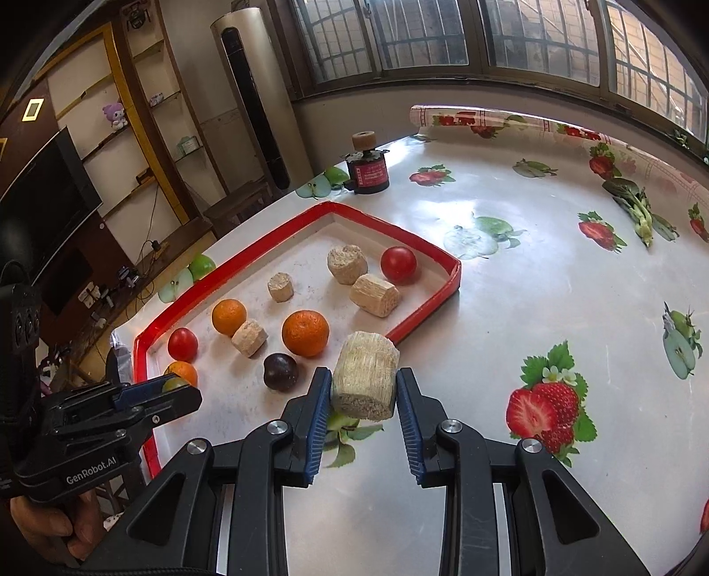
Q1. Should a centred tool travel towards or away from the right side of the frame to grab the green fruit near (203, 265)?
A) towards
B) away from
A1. B

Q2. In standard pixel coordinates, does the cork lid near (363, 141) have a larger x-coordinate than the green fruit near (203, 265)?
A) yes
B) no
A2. A

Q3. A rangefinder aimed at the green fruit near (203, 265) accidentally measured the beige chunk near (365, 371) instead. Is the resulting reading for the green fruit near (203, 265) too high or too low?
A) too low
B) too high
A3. A

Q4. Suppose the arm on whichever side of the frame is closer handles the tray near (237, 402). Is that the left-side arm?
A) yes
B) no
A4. A

